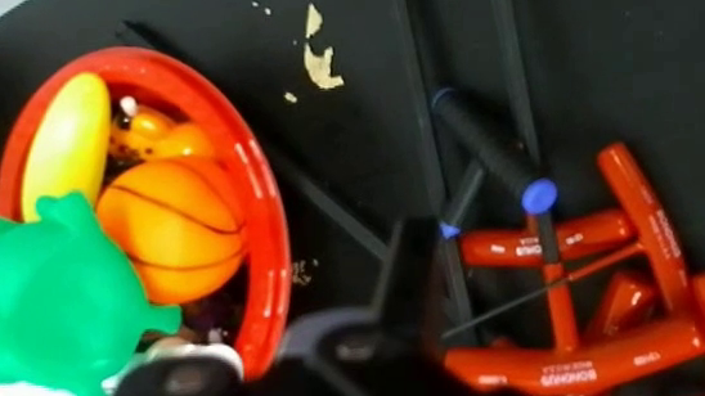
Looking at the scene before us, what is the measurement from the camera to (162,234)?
0.388 meters

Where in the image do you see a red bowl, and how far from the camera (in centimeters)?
[273, 234], 40.0 centimeters

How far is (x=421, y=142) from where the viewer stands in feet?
1.288

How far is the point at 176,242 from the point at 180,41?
0.438 ft

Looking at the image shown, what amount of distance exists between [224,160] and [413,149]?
79 millimetres

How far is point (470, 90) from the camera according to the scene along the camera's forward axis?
0.392m

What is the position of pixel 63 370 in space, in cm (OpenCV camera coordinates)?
(-10.1, 6.1, 36.6)

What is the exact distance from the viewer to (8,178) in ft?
1.600

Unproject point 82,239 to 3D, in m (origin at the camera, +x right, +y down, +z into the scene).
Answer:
(-0.097, 0.015, 0.371)

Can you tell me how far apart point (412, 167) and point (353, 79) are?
0.049m

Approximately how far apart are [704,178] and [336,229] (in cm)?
17.3

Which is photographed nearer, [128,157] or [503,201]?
[503,201]

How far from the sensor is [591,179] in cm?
36.7

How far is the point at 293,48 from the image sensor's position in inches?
17.44

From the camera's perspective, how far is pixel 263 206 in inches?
15.72

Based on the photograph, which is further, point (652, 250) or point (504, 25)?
point (504, 25)

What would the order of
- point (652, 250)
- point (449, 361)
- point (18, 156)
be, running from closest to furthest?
point (652, 250) → point (449, 361) → point (18, 156)

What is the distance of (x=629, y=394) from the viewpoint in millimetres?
360
